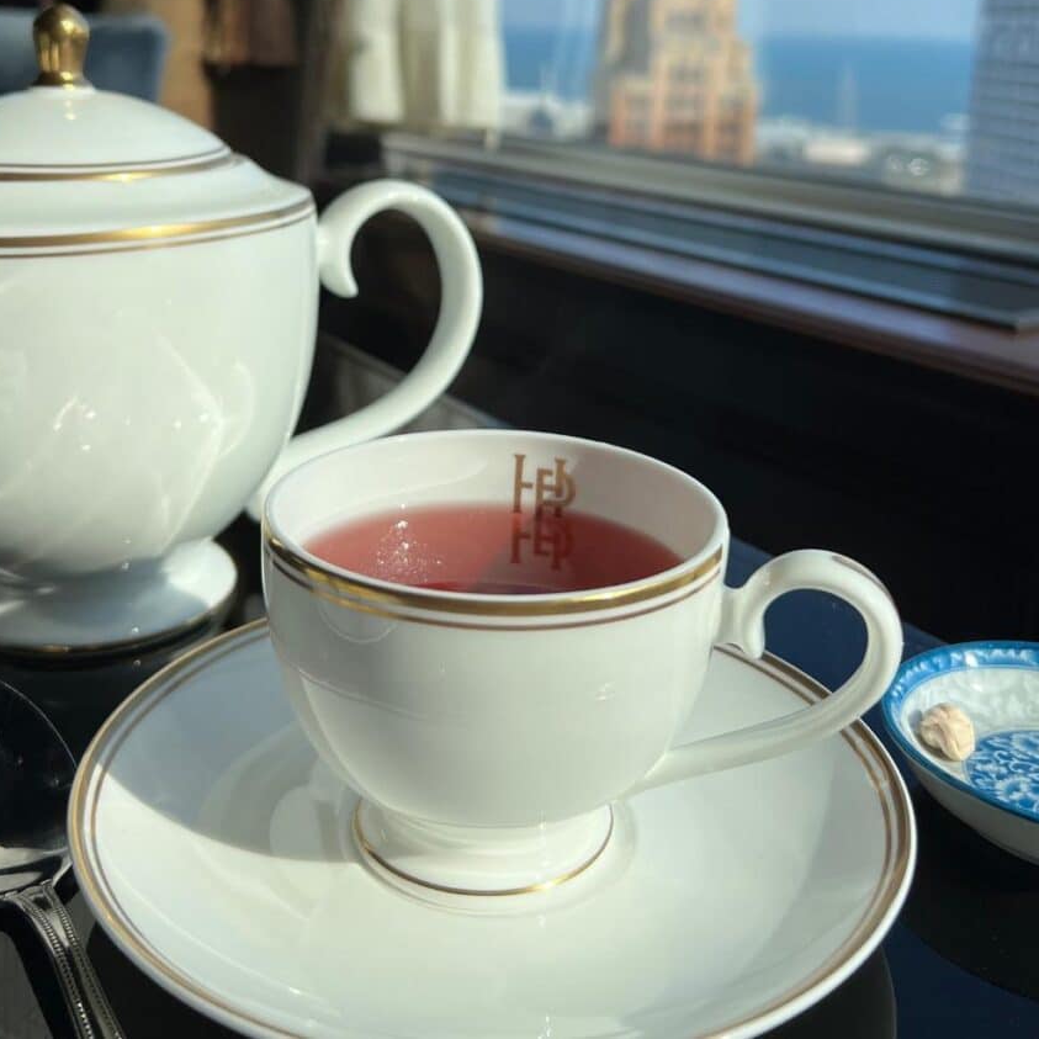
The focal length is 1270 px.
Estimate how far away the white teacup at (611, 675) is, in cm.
28.5
